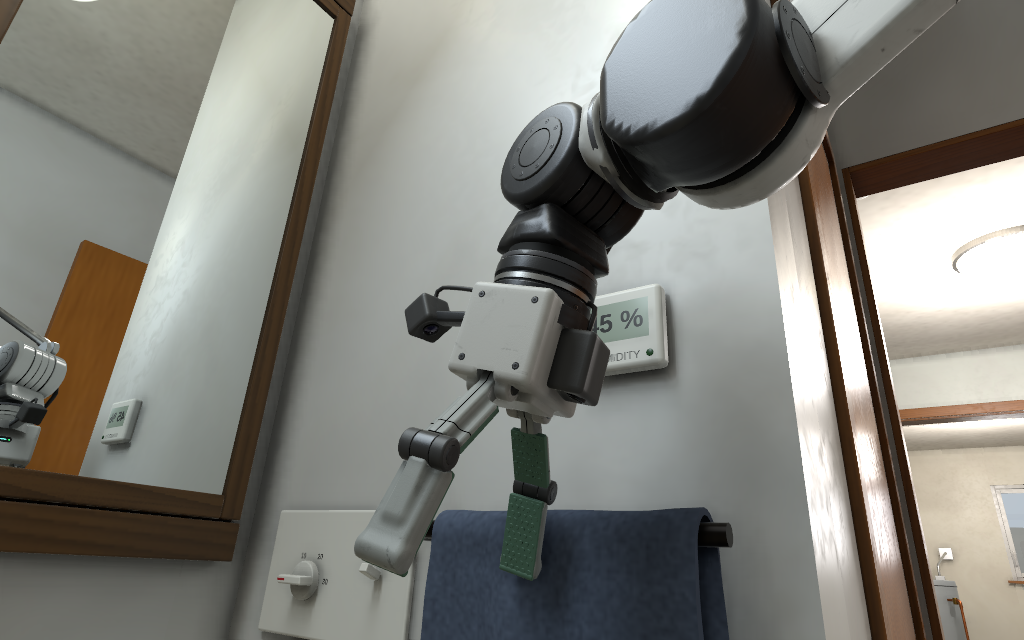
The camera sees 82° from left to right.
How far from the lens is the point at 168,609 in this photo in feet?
1.98

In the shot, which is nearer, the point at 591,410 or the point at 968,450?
the point at 591,410

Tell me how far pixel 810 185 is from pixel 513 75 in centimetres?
37.0

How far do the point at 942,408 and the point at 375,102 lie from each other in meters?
3.65

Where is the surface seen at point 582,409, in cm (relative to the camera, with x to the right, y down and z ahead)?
(5.9, 7.5, 49.2)

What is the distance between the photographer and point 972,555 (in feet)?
17.30

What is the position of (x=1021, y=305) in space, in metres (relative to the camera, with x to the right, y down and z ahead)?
(2.398, -0.068, 2.773)

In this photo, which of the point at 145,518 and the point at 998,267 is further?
the point at 998,267

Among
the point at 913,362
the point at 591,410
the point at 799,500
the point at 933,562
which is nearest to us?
the point at 799,500

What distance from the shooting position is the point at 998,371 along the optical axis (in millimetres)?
3217

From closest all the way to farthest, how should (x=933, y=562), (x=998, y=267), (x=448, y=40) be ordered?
1. (x=448, y=40)
2. (x=998, y=267)
3. (x=933, y=562)

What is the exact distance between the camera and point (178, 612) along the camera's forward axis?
610 millimetres

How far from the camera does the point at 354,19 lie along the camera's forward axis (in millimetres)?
996

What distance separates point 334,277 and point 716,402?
1.731 feet

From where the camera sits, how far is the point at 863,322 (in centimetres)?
113.8

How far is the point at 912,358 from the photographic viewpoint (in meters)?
3.47

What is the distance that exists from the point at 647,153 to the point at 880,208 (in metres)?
2.25

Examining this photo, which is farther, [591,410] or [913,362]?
[913,362]

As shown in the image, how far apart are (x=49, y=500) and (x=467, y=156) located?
530mm

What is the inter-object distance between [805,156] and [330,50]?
2.601ft

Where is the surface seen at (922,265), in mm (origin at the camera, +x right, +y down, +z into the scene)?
(1730, -230, 2483)

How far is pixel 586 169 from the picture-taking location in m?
0.35

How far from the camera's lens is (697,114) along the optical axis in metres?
0.27
